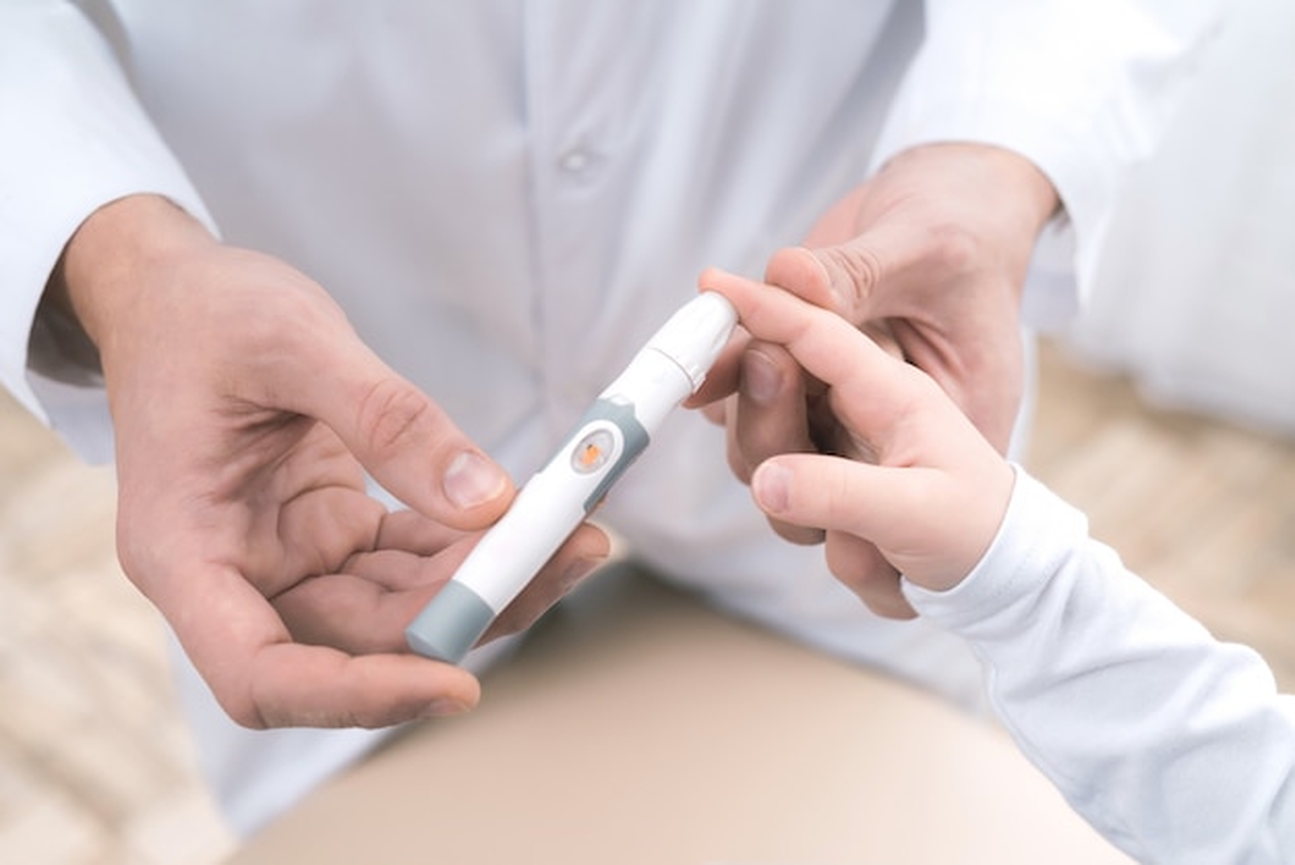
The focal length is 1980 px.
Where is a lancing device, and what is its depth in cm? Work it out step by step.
Pixel: (576, 479)
Opposite edges: (423, 652), (725, 301)
Apparent size = √((725 − 423)² + (652 − 301)²) = 463 px
Physical size ≈ 10.0 cm
Distance = focal length × physical size ÷ apparent size = 1980 × 10.0 ÷ 463 = 42.8 cm
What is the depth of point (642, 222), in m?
0.543
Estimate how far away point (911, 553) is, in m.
0.436
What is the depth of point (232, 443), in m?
0.439
